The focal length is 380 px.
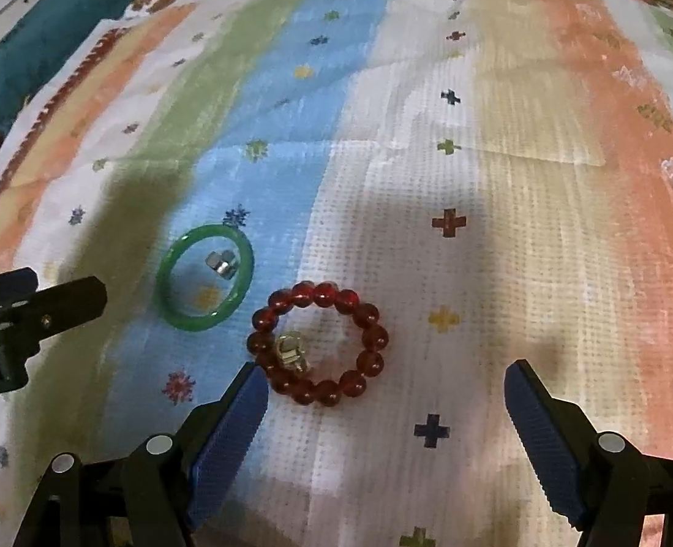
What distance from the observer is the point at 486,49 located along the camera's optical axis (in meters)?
0.288

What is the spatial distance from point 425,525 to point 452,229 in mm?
159

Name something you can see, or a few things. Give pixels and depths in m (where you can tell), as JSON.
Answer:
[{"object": "striped cloth", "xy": [547, 179], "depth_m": 0.210}, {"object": "red bead bracelet", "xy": [318, 343]}, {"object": "green bangle", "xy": [205, 277]}]

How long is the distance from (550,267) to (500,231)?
36 mm

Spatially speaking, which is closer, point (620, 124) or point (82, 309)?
point (82, 309)

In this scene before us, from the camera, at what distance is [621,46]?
0.907 feet

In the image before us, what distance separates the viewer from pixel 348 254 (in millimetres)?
216

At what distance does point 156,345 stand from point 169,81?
1.054ft

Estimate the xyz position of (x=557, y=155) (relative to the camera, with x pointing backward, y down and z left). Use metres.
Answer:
(-0.217, -0.082, -0.149)

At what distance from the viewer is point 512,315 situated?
17.8 cm

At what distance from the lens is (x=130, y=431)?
0.631 ft

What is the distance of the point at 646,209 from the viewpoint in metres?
0.186

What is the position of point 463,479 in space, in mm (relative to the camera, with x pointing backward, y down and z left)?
(-148, 96, -56)

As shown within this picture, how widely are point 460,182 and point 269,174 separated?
133 mm

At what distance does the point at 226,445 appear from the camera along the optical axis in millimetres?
87

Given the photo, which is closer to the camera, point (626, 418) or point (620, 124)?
point (626, 418)

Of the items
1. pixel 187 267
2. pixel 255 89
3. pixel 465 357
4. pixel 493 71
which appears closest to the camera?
pixel 465 357

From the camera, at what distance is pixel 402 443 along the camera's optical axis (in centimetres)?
16.2
